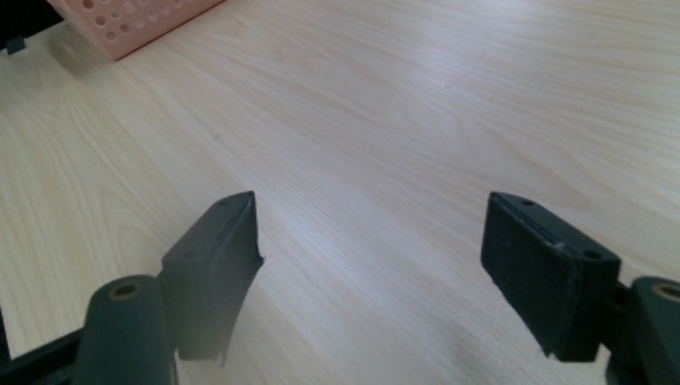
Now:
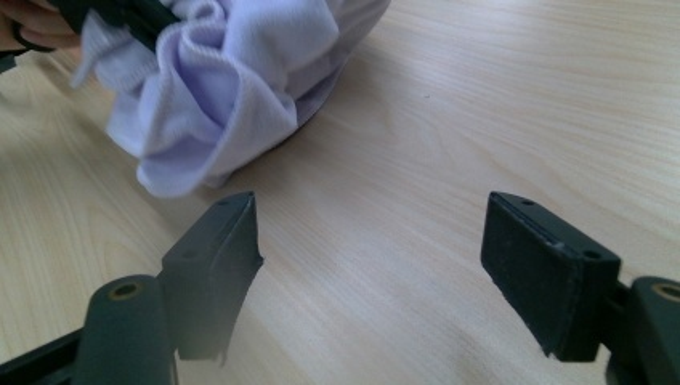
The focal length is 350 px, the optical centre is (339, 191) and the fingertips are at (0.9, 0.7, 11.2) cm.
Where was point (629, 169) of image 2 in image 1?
[660, 164]
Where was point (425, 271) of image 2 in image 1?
[449, 263]
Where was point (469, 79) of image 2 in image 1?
[490, 69]
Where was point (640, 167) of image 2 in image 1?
[672, 162]
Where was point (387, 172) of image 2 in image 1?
[408, 162]
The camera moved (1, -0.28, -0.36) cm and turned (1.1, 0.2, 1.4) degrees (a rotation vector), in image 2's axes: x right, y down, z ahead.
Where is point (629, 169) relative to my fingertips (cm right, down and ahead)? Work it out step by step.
Match in image 1: (660, 164)
Lens distortion: small
Without the rotation = (660, 164) rotated by (-1.1, -0.2, -1.4) degrees = (657, 163)
Parallax in x = 657 - 629 = 28 px
Pixels from centre = 657 - 339 = 318 px
Depth = (focal length * move right - pixels from centre * move ahead) / parallax = (350 * 1 - 318 * (-0.36)) / 28 = (350 - (-114.48)) / 28 = 464.48 / 28 = 16.6 cm
Right of the camera ~ 13.9 cm
Down from the camera ~ -1.1 cm
From the fingertips = (right, down, depth) - fingertips = (13.9, -1.1, 16.6) - (0.9, 0.7, 11.2) = (13.0, -1.8, 5.4) cm
Is that point where the fingertips would close? no
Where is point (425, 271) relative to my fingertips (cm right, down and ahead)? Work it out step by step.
Match in image 1: (449, 263)
Lens distortion: small
Without the rotation = (449, 263) rotated by (-1.1, -0.2, -1.4) degrees = (450, 267)
Parallax in x = 450 - 425 = 25 px
Pixels from centre = 450 - 339 = 111 px
Depth = (focal length * move right - pixels from centre * move ahead) / parallax = (350 * 1 - 111 * (-0.36)) / 25 = (350 - (-39.96)) / 25 = 389.96 / 25 = 15.6 cm
Right of the camera = (x - centre x) * depth / focal length = (425 - 339) * 15.6 / 350 = 3.8 cm
Down from the camera = (y - centre y) * depth / focal length = (271 - 191) * 15.6 / 350 = 3.6 cm
From the fingertips = (right, down, depth) - fingertips = (3.8, 3.6, 15.6) - (0.9, 0.7, 11.2) = (2.9, 2.9, 4.4) cm
Is that point where the fingertips would close? no
